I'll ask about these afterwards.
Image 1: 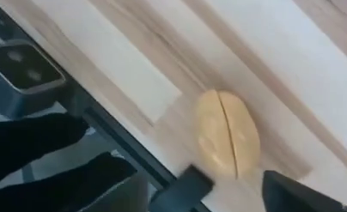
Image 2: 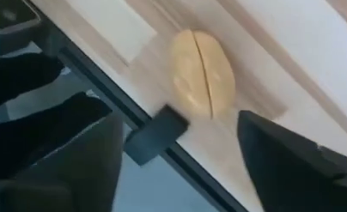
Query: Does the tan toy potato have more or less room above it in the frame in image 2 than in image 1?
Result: less
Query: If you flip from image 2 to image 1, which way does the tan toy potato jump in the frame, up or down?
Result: down
